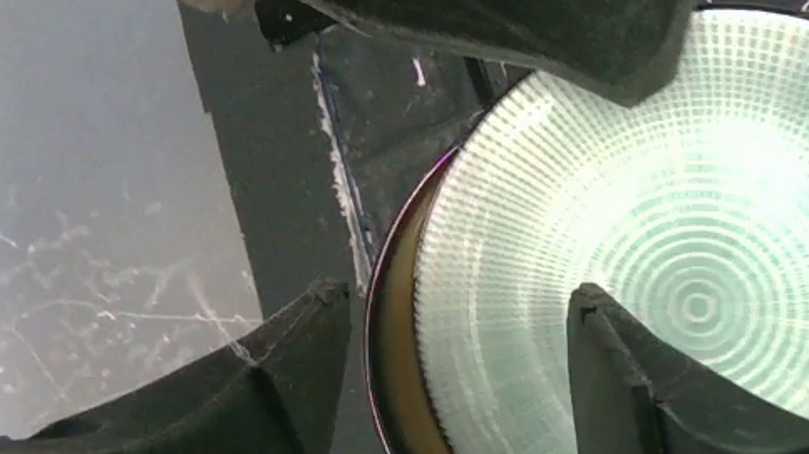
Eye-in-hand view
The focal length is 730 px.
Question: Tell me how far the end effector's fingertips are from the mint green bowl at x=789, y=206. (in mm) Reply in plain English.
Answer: 72 millimeters in a straight line.

